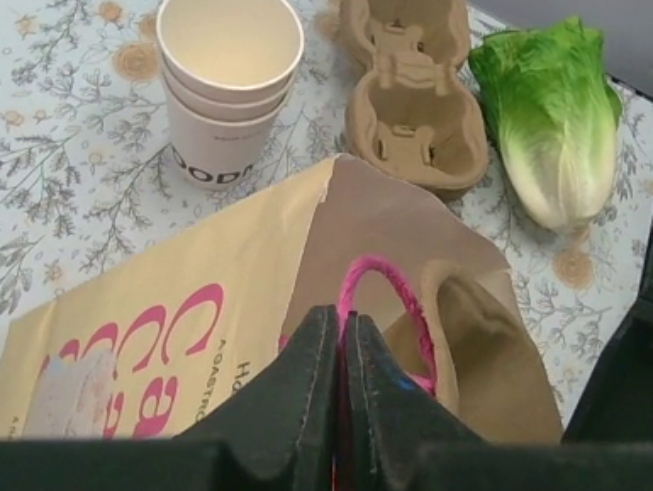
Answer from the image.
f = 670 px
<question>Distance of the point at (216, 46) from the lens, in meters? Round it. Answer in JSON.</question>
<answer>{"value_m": 0.41}</answer>
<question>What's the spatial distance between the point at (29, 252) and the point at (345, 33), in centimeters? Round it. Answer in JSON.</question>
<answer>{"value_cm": 29}</answer>
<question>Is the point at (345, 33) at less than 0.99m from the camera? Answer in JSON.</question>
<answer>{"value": true}</answer>
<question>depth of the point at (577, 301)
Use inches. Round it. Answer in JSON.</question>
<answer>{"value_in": 22}</answer>
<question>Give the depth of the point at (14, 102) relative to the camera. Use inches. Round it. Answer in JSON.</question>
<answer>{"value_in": 20}</answer>
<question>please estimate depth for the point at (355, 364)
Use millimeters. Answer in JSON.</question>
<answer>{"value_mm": 110}</answer>
